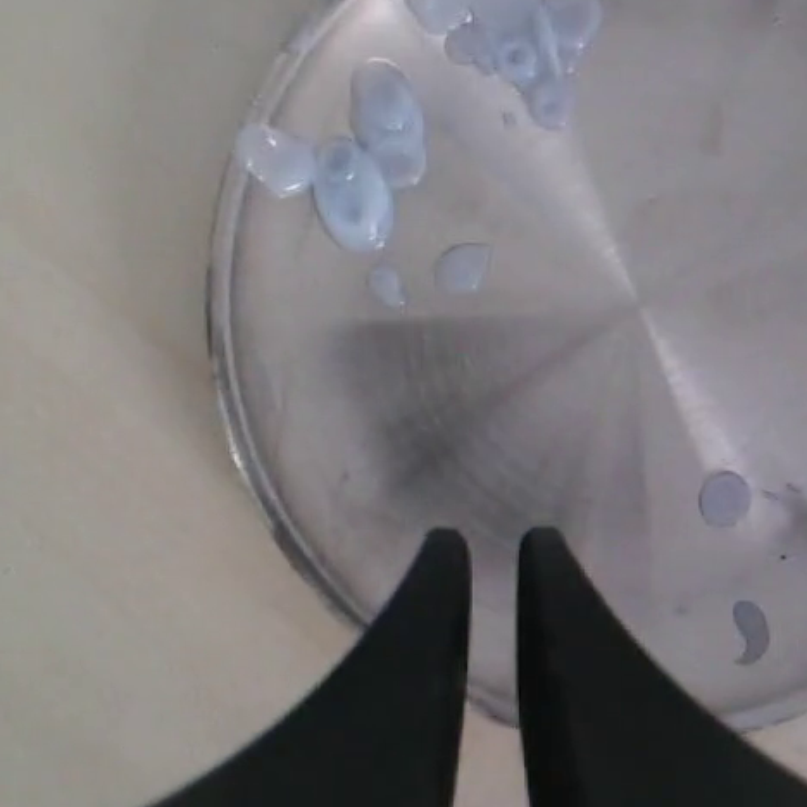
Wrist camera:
fingertips to the steel plate near column 649, row 314 along approach axis (centimetres): 10.1
finger alignment to the steel plate near column 649, row 314 (centimetres; count right and up as positive): [+3.7, +0.9]
